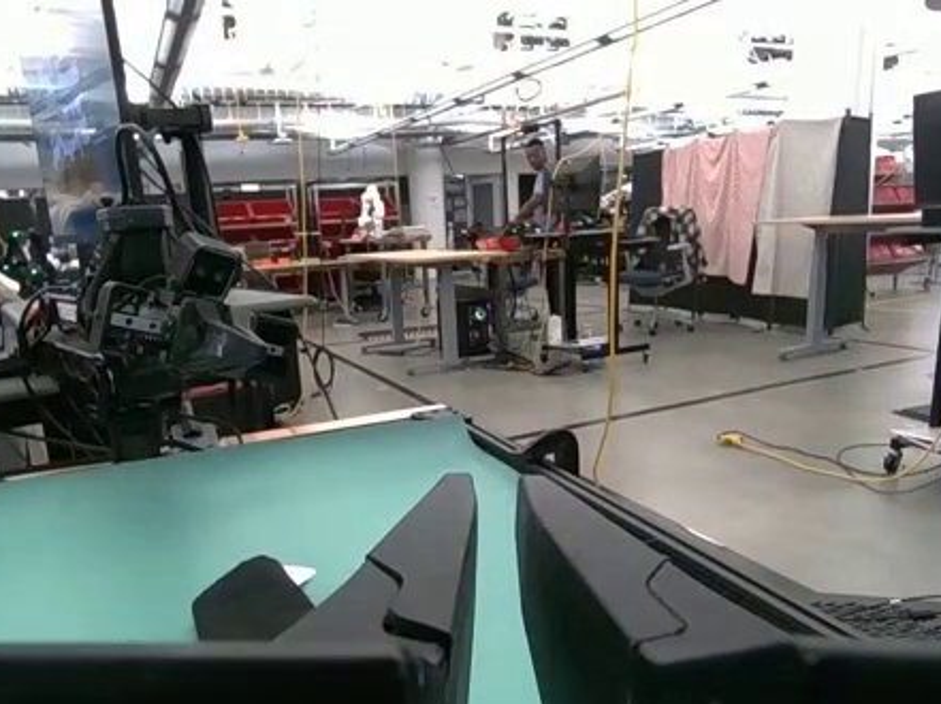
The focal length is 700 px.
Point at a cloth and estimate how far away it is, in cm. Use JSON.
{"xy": [713, 167], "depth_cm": 498.1}
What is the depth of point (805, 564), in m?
2.12
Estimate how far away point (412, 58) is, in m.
5.15
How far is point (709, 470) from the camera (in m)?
2.86
